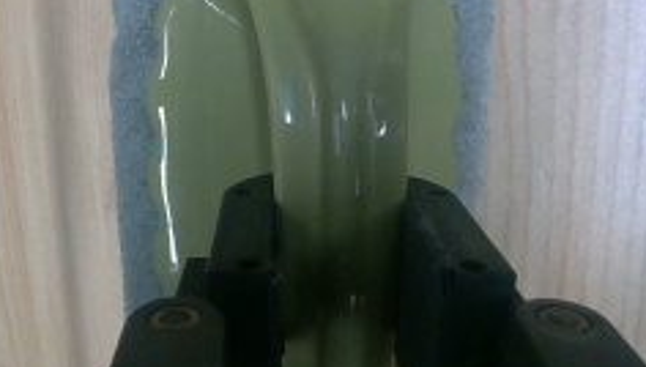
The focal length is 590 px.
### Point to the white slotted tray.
not in the image

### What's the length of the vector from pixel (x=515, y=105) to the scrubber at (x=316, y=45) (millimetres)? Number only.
92

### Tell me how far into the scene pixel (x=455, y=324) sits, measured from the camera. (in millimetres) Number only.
79

